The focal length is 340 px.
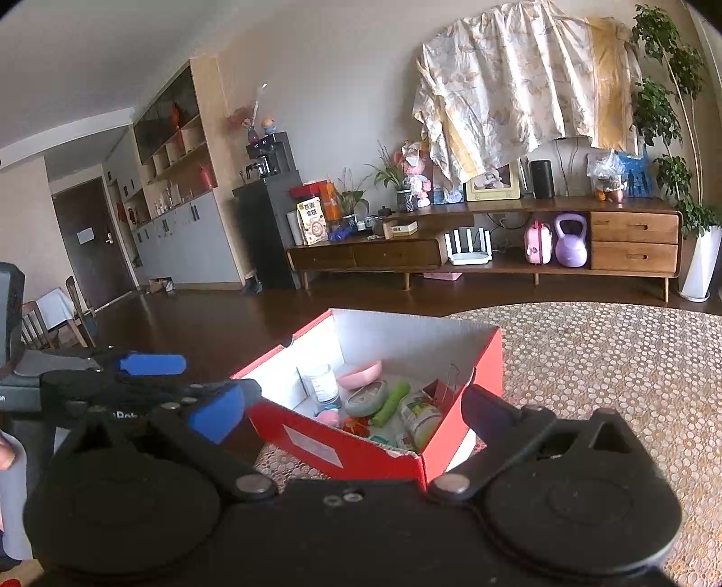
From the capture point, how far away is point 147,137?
3062mm

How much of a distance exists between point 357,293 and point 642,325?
75.58 inches

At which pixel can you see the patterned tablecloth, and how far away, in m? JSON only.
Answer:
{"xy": [609, 361], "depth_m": 0.390}

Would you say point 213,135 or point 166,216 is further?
point 166,216

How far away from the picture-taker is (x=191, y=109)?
2.473 meters

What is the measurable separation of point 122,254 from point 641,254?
625.1 cm

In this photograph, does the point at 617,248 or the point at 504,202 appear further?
the point at 504,202

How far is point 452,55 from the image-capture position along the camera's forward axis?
1.439 meters

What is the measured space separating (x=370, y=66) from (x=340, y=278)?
1.590 m

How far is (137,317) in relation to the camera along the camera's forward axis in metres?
3.279

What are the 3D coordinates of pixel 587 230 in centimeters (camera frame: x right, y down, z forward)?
(113.4, -37.7, 132.3)

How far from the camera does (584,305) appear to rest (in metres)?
0.544

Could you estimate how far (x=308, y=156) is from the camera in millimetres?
2388

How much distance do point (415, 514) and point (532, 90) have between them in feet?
6.349

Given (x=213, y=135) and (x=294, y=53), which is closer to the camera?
(x=294, y=53)

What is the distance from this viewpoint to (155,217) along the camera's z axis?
11.710 feet

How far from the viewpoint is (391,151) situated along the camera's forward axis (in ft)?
6.623

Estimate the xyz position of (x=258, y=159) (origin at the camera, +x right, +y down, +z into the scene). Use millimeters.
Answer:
(-776, -1194, 2455)
